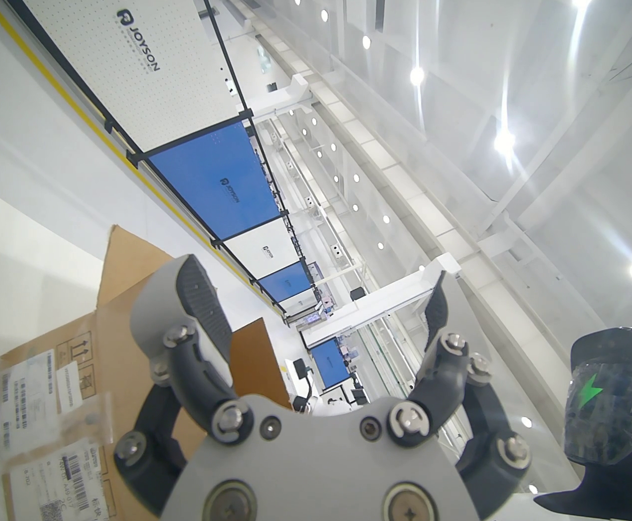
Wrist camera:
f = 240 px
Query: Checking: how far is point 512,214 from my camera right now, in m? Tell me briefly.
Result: From the lens, point 512,214 is about 4.366 m away.
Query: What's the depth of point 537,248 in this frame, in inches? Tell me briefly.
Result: The depth of point 537,248 is 162.9 in.
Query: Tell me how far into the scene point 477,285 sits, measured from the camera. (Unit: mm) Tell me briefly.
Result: The z-distance from the camera to point 477,285 is 5021 mm.
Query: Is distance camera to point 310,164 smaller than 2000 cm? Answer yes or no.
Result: yes
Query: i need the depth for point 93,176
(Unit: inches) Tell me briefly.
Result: From the viewpoint of this photo, point 93,176 is 60.0 in away.
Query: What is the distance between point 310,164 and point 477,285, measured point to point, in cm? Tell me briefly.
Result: Point 477,285 lies at a distance from point 310,164 of about 653.5 cm.
